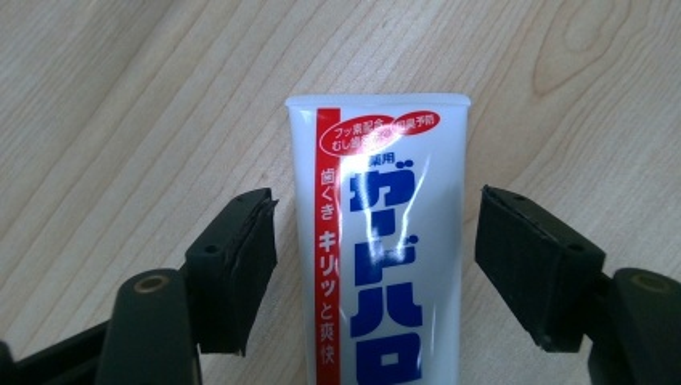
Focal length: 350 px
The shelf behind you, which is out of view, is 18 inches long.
- Please report the distance between the lens and the surface at (x=559, y=119). I need it in metres. Answer in JSON.
- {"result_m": 0.123}
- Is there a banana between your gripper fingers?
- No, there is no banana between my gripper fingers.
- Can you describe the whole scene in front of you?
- My two black gripper fingers reach in from the lower left and lower right, open on either side of a white tube. The tube has large blue Japanese characters and a red stripe, and it rests on a light wood-grain surface. Nothing else is on the visible part of the surface.
- Distance of the white toothpaste tube @ (x=383, y=241) from the lens, in metres? Answer in JSON.
- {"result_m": 0.104}
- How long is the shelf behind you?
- The shelf behind me is 18 inches long.
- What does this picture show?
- A white tube with blue and red Japanese lettering lies on a wooden surface between two black gripper fingers.
